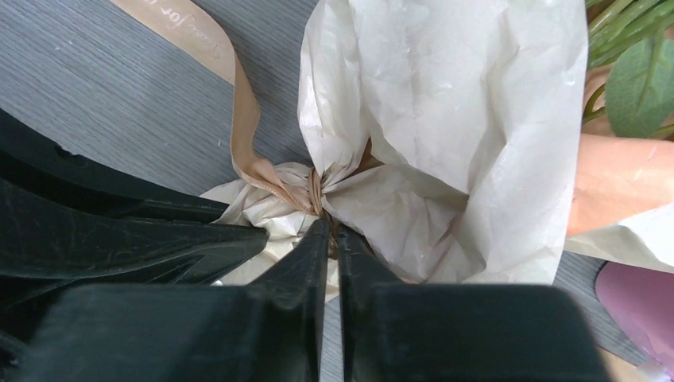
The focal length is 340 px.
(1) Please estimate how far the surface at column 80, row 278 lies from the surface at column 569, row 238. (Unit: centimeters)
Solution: 13.4 cm.
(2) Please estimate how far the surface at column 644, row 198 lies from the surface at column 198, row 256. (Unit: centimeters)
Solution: 13.5 cm.
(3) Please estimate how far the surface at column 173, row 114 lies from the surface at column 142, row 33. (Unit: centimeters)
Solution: 4.5 cm.
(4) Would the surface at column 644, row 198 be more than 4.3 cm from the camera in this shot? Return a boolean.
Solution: True
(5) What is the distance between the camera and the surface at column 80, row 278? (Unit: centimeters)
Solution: 7.8 cm.
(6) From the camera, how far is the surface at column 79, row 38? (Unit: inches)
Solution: 7.5 in.
